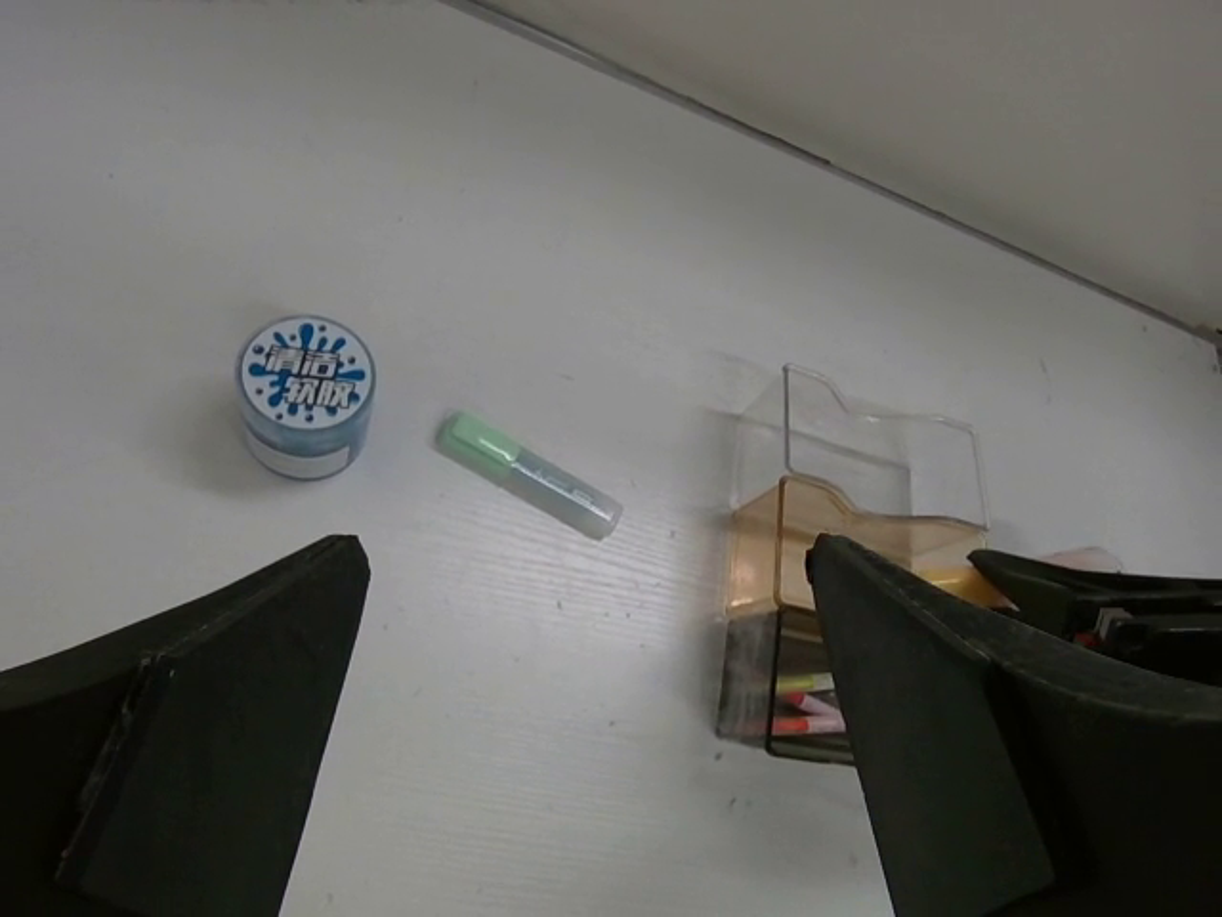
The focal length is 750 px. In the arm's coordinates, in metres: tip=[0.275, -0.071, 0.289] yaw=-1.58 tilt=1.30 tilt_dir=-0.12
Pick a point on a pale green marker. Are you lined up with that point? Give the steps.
Pale green marker: pixel (468, 440)
Going straight down, the gripper lands at: (410, 687)
Gap right in the image ≈ 0.017 m
Gap up in the image ≈ 0.136 m
Image right, in the arm's axes = (cos(yaw), sin(yaw)) = (cos(-1.58), sin(-1.58)) = (-0.009, -1.000)
Image up, in the arm's axes = (-sin(yaw), cos(yaw)) = (1.000, -0.009)
Move = gap right × image right + gap up × image up = 0.017 × (-0.009, -1.000) + 0.136 × (1.000, -0.009) = (0.136, -0.018) m
New position = tip + move = (0.275, -0.071) + (0.136, -0.018) = (0.411, -0.089) m
Distance to move = √(0.136² + (-0.018)²) = 0.137 m
Lined up (within 0.02 m)? 0.137 ≥ 0.02, so no
